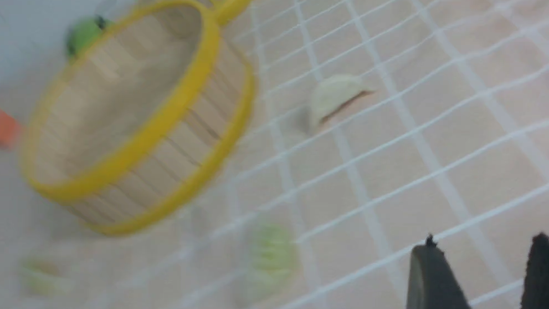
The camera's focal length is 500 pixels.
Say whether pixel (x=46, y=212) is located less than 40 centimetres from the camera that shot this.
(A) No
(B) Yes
A
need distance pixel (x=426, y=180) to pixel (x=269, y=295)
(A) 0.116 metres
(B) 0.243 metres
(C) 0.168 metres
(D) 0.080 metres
A
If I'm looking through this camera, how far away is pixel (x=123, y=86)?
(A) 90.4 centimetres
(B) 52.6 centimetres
B
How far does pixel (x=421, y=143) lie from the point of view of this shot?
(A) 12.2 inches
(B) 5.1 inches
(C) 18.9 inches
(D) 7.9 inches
A
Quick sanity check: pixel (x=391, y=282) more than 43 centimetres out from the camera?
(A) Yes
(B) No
B
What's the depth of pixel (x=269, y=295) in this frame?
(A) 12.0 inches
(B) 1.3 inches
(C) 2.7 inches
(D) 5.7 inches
A
